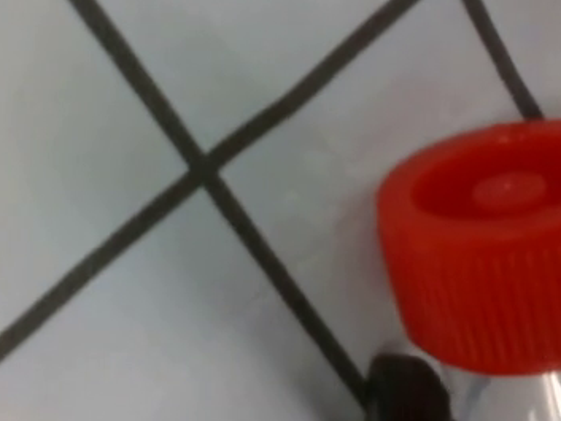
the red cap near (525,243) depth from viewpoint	10.4 centimetres
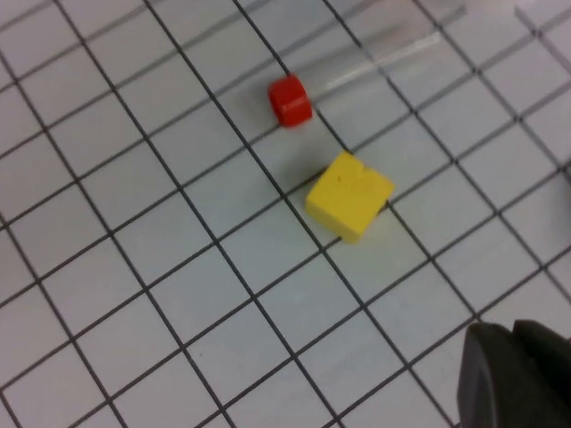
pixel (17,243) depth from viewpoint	33.7 centimetres
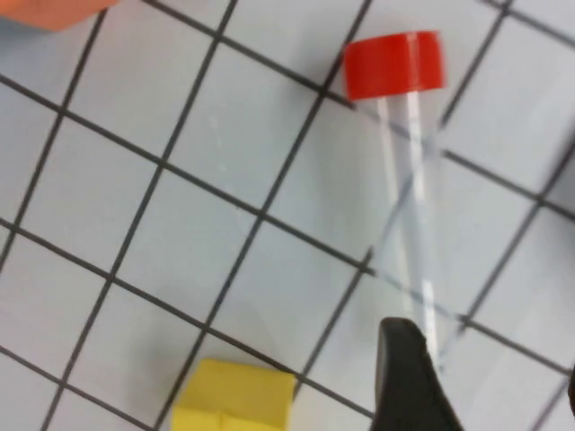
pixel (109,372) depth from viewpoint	21.0 centimetres
